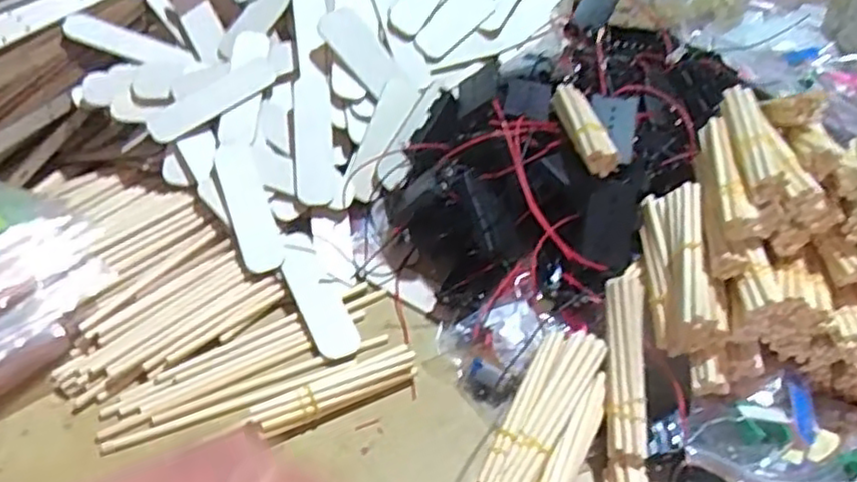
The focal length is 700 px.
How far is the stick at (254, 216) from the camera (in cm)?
50.7
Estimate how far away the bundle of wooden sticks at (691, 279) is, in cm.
41.2
